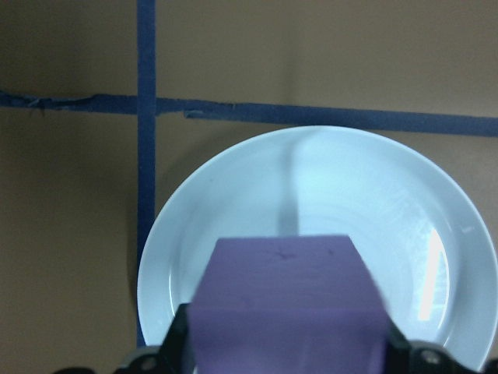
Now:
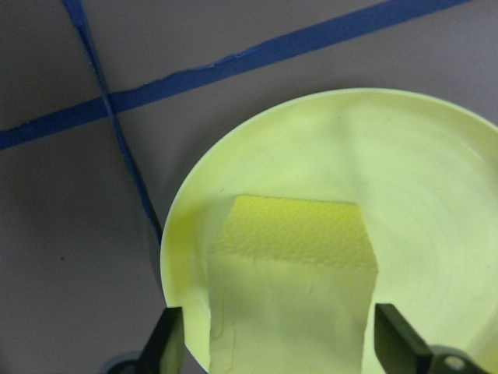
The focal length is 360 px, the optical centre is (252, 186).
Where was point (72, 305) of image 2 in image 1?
out of view
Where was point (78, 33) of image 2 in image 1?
out of view
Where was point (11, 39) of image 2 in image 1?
out of view
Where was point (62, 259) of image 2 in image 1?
out of view
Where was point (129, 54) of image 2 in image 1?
out of view
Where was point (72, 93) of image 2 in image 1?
out of view
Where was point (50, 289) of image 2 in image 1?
out of view
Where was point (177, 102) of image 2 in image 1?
out of view
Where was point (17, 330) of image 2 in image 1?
out of view
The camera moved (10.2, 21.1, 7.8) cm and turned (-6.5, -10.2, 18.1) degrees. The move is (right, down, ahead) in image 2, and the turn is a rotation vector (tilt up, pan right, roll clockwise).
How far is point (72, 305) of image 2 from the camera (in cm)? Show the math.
Match in image 1: out of view, so can't triangulate
Depth by eye: about 23.2 cm
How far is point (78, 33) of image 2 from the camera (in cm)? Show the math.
Match in image 1: out of view, so can't triangulate
Depth by eye: about 17.5 cm
